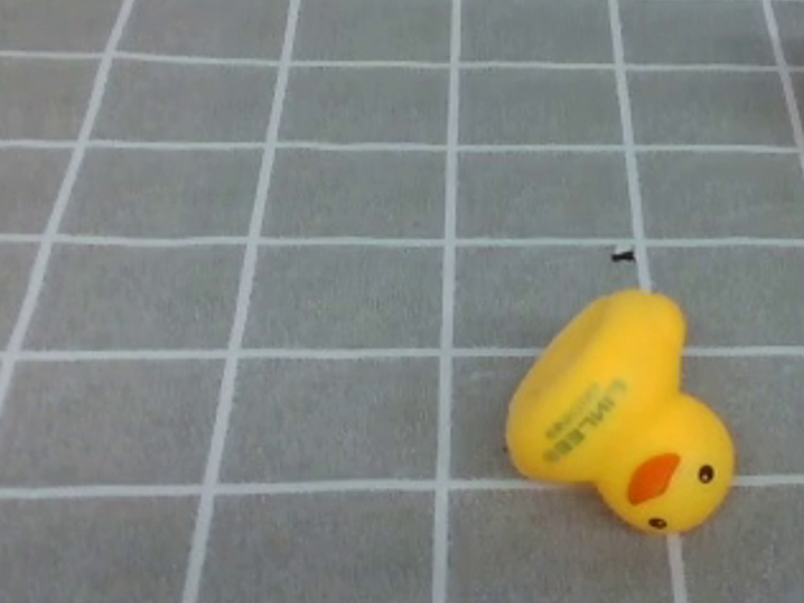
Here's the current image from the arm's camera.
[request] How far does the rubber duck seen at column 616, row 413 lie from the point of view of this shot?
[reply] It's 29.8 cm away.
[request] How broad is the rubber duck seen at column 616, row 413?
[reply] My estimate is 4.5 cm.
